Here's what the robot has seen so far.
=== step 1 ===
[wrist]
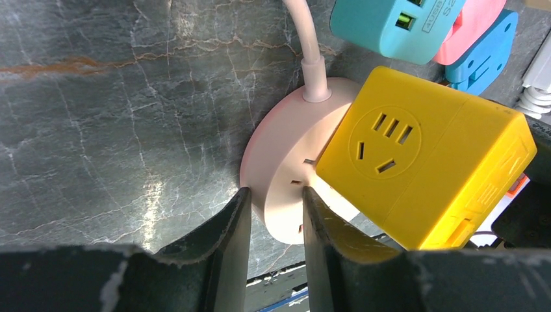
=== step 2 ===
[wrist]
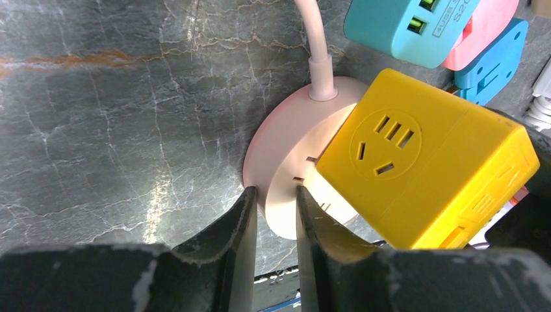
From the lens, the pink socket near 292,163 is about 5.3 in away.
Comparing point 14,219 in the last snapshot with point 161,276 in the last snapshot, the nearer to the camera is point 161,276 in the last snapshot.
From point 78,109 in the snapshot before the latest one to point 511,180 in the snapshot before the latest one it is 6.6 in.
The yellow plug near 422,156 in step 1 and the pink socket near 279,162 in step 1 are 2.3 in apart.
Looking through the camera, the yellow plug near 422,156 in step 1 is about 4.0 in away.
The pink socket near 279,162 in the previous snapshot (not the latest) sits 5.1 in from the camera.
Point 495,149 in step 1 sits 3.5 in from the camera.
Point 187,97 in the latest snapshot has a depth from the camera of 4.7 in.
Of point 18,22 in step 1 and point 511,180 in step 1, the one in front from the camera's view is point 18,22 in step 1.
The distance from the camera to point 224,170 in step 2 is 6.0 in.
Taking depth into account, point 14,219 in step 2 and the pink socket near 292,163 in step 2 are 4.6 in apart.
